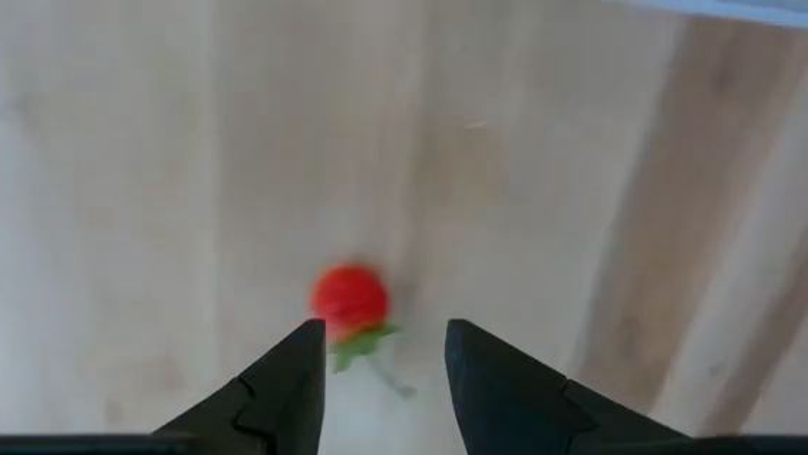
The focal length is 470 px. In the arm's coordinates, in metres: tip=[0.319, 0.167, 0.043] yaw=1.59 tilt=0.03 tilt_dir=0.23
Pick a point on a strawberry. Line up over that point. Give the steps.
Strawberry: pixel (350, 299)
Going straight down, the gripper lands at: (381, 260)
Offset right in the picture: about -0.010 m
Offset up in the picture: about -0.012 m
Picture right, in the arm's axes = (cos(yaw), sin(yaw)) = (cos(1.59), sin(1.59)) = (-0.019, 1.000)
Picture up, in the arm's axes = (-sin(yaw), cos(yaw)) = (-1.000, -0.019)
Move = offset right * picture right + offset up * picture up = -0.010 * (-0.019, 1.000) + (-0.012) * (-1.000, -0.019) = (0.012, -0.010) m
Goal = tip + move = (0.319, 0.167) + (0.012, -0.010) = (0.331, 0.157) m
Distance to move = sqrt(0.012^2 + (-0.010)^2) = 0.016 m
Lined up to begin with (within 0.02 m)? 0.016 < 0.02, so yes
